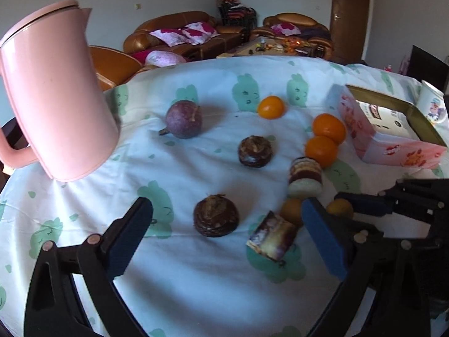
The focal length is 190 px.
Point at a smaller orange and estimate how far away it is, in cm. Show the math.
Location: (270, 108)
Edges: (257, 107), (285, 107)
Span in pixels = 285 − 257 = 28 px
True span ≈ 4.2 cm
Distance from the camera = focal length × true span ÷ span in pixels = 190 × 4.2 ÷ 28 = 28.5 cm
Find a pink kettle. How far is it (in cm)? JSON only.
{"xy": [73, 118], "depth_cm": 16.5}
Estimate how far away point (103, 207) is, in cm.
16.4
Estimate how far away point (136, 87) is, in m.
0.272
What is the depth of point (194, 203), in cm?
17.2
